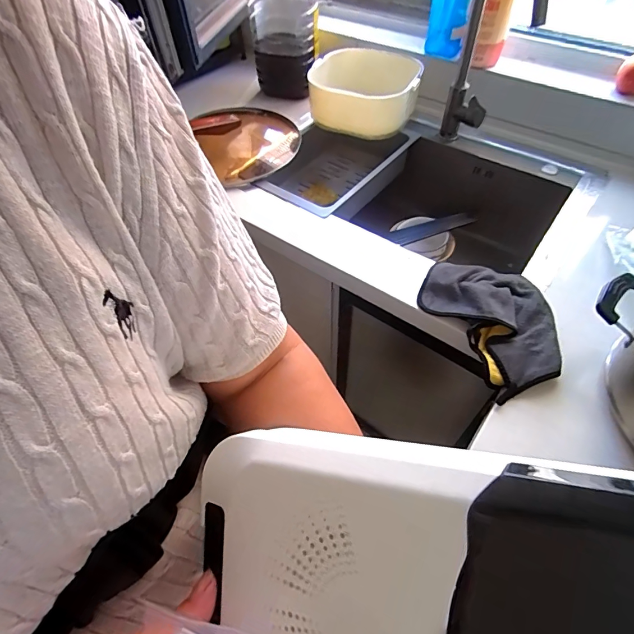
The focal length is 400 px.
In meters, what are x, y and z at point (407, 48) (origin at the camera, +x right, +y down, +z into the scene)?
(0.230, -0.680, 1.002)

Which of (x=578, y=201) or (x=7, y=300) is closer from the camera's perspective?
(x=7, y=300)

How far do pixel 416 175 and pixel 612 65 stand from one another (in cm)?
44.7

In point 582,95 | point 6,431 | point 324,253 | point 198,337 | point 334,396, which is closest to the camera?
point 6,431

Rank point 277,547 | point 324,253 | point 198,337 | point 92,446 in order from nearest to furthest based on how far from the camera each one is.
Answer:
point 92,446 → point 277,547 → point 198,337 → point 324,253

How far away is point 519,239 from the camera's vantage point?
3.054ft

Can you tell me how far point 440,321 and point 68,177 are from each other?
0.560 metres

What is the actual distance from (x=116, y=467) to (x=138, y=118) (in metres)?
0.158

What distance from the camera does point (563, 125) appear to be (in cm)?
88.7

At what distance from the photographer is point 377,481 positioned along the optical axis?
0.590 ft

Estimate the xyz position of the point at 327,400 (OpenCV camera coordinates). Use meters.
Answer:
(0.008, 0.060, 0.283)

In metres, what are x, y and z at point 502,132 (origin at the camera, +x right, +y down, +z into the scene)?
(0.447, -0.446, 0.954)

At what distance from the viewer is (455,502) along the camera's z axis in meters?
0.161

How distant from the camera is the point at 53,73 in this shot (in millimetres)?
153

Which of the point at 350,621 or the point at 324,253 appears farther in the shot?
the point at 324,253

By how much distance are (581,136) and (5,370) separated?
3.585 ft

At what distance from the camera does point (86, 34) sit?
0.163m

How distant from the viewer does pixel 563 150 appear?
0.907m

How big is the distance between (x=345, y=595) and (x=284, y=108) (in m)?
1.099

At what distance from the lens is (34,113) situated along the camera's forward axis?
5.96 inches

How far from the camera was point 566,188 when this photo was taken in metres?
0.838

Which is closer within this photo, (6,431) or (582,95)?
(6,431)

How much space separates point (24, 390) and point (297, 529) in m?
0.136
